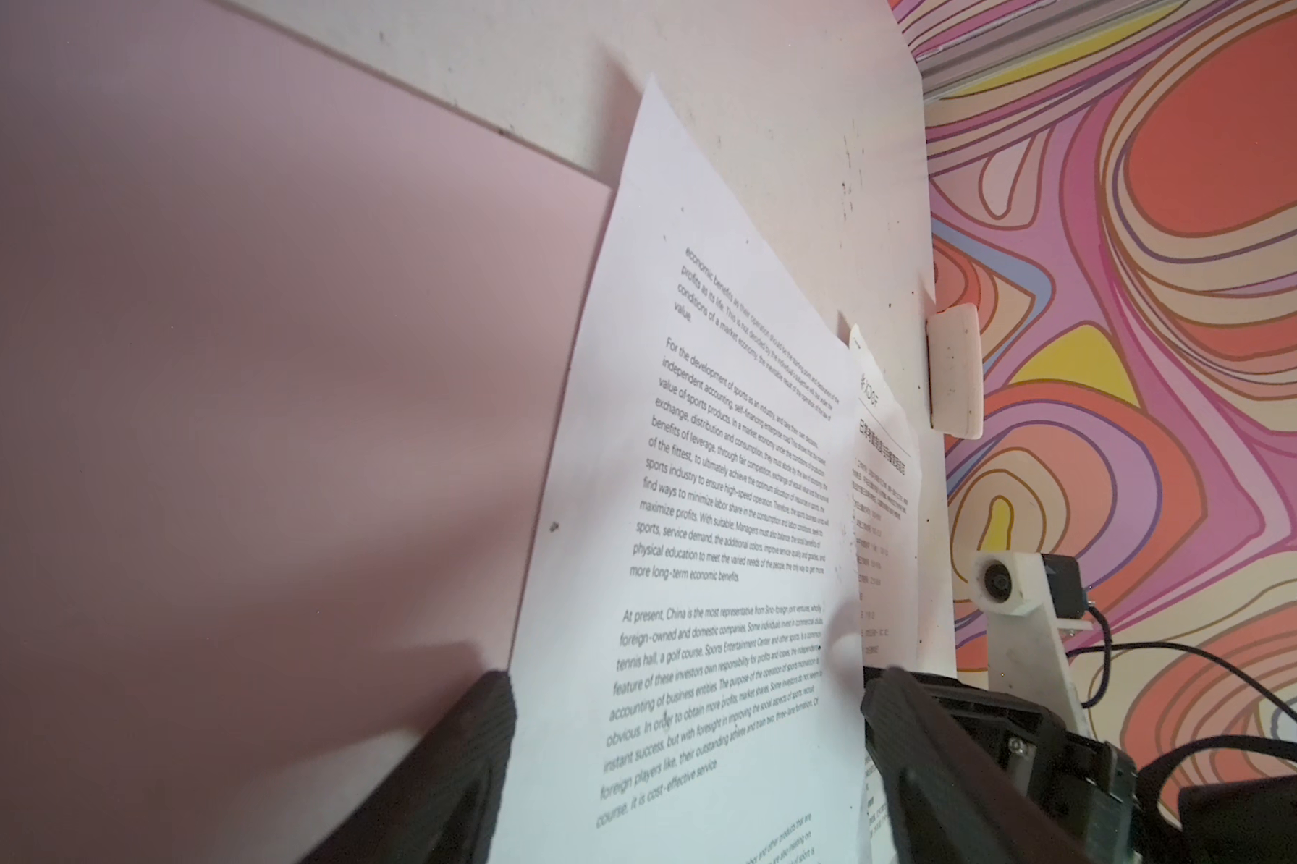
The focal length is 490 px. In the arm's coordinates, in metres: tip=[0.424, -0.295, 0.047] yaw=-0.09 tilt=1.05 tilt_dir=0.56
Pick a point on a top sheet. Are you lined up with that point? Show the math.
Top sheet: at (688, 746)
Where the gripper would land, going straight down: (570, 669)
Error right in the picture ≈ 0.045 m
Error up in the picture ≈ -0.034 m
Picture right, in the arm's axes = (cos(yaw), sin(yaw)) = (cos(-0.09), sin(-0.09)) = (0.996, -0.090)
Picture up, in the arm's axes = (-sin(yaw), cos(yaw)) = (0.090, 0.996)
Move = error right · picture right + error up · picture up = 0.045 · (0.996, -0.090) + (-0.034) · (0.090, 0.996) = (0.042, -0.038) m
New position = tip + move = (0.424, -0.295) + (0.042, -0.038) = (0.466, -0.333) m
Length of the move = √(0.042² + (-0.038)²) = 0.057 m
Lined up (within 0.02 m)? 0.057 ≥ 0.02, so no
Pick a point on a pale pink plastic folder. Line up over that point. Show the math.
Pale pink plastic folder: at (287, 266)
Where the gripper would land, going straight down: (570, 669)
Error right in the picture ≈ -0.057 m
Error up in the picture ≈ 0.071 m
Picture right, in the arm's axes = (cos(yaw), sin(yaw)) = (cos(-0.09), sin(-0.09)) = (0.996, -0.090)
Picture up, in the arm's axes = (-sin(yaw), cos(yaw)) = (0.090, 0.996)
Move = error right · picture right + error up · picture up = -0.057 · (0.996, -0.090) + 0.071 · (0.090, 0.996) = (-0.050, 0.076) m
New position = tip + move = (0.424, -0.295) + (-0.050, 0.076) = (0.374, -0.219) m
Length of the move = √((-0.050)² + 0.076²) = 0.091 m
Lined up before the move (within 0.02 m)? 0.091 ≥ 0.02, so no
